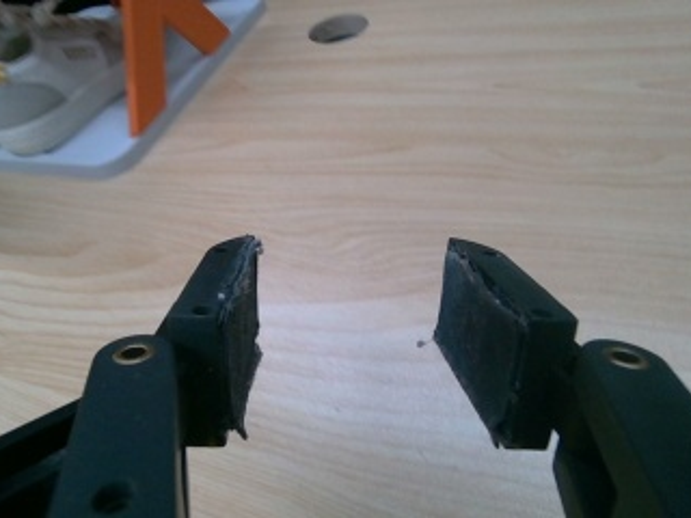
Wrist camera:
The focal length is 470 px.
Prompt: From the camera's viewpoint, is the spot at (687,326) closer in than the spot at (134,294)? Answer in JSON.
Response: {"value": true}

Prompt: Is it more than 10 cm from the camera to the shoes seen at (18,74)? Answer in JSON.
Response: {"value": true}

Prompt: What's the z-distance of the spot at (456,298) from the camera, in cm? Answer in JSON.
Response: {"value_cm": 10.0}

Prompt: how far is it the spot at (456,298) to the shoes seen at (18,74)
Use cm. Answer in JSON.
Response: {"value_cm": 32.5}

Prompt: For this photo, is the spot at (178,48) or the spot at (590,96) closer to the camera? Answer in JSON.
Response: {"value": "spot at (590,96)"}

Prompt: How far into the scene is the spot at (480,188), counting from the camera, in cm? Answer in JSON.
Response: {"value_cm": 23.7}

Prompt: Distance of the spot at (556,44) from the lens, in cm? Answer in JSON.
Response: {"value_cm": 30.9}

